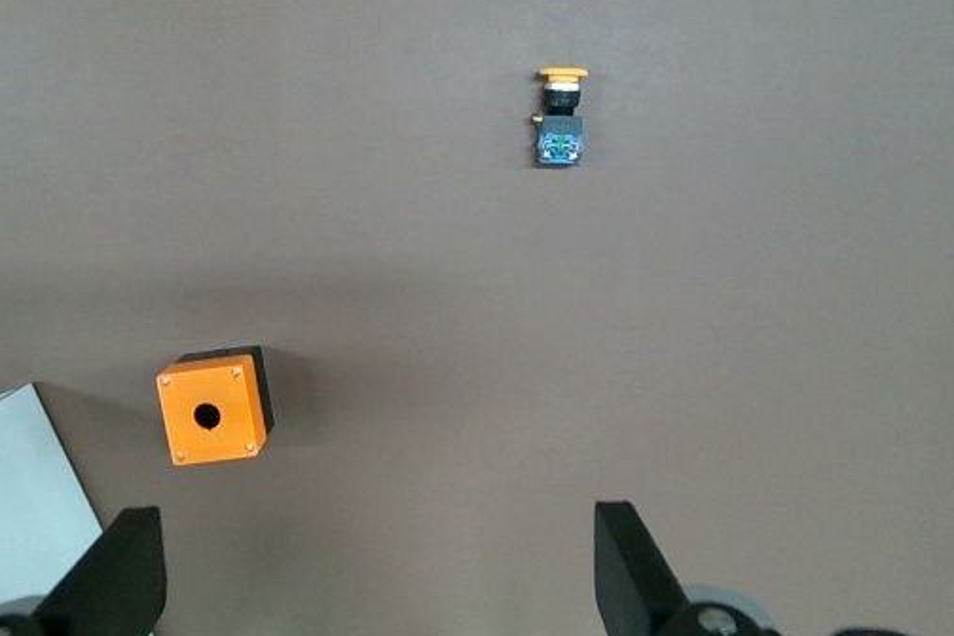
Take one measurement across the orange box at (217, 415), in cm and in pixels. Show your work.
True size ≈ 8.8 cm
Endpoints: (207, 352), (224, 459)
Apparent size = √((224 − 207)² + (459 − 352)²) = 108 px
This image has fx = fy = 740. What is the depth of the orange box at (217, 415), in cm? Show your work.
Depth = focal length × true size ÷ apparent size = 740 × 8.8 ÷ 108 = 60.3 cm
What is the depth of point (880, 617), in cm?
66.9
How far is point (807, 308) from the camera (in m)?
0.628
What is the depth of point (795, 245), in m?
0.621
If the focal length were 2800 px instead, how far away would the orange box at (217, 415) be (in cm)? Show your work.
Depth = focal length × true size ÷ apparent size = 2800 × 8.8 ÷ 108 = 228.1 cm
